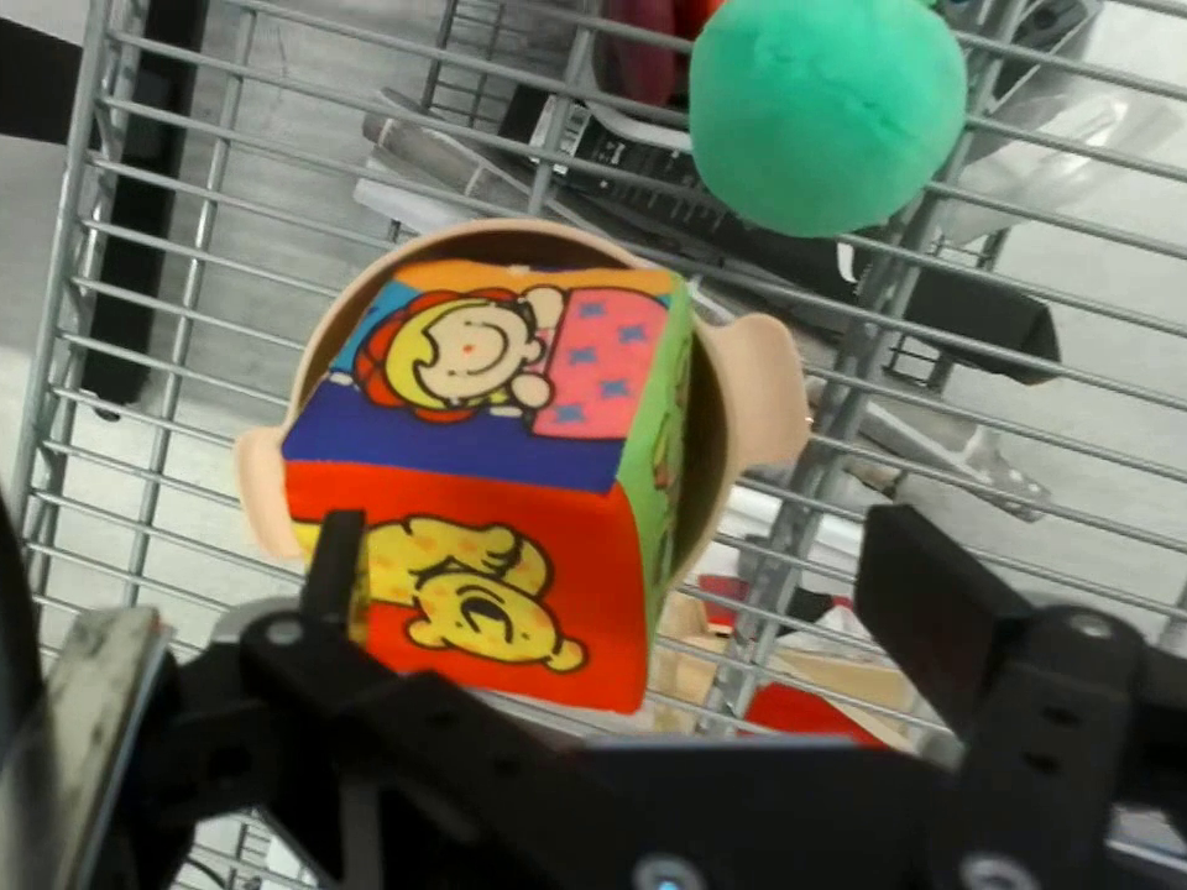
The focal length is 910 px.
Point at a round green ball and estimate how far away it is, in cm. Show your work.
Position in the image: (829, 82)
Opposite edges: (690, 118), (963, 118)
Size in pixels = 963 - 690 = 273 px
Physical size ≈ 6.4 cm
Distance from the camera = focal length · physical size / size in pixels = 910 · 6.4 / 273 = 21.3 cm
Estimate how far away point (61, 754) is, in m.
0.084
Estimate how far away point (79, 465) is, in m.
1.065
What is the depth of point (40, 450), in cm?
33.5
